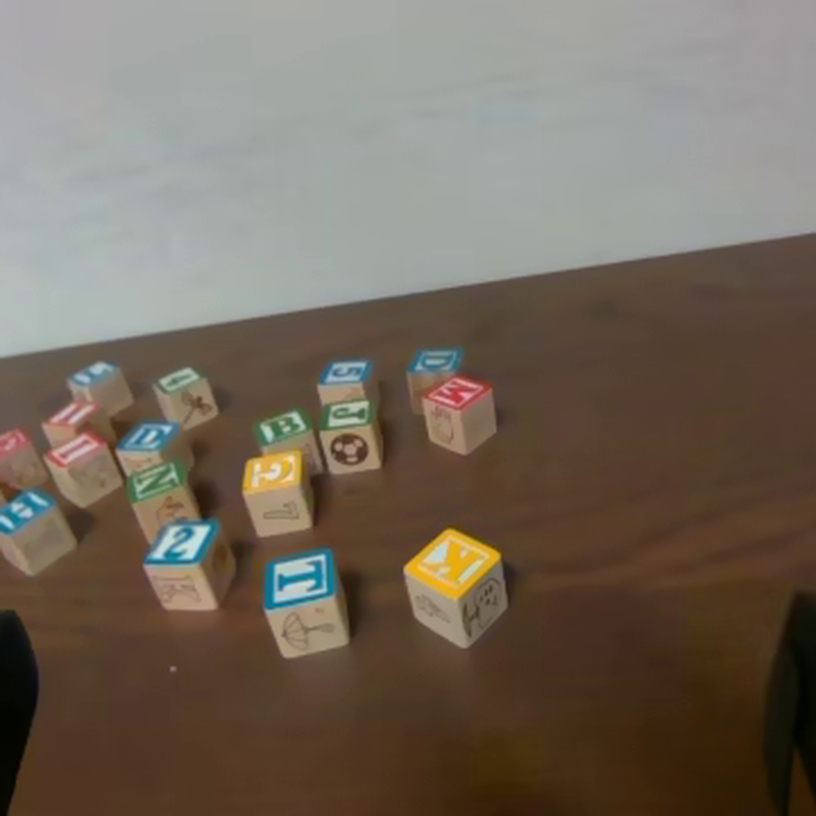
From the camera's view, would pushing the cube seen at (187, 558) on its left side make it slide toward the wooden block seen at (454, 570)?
yes
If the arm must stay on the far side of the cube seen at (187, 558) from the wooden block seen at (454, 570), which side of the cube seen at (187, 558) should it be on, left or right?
left
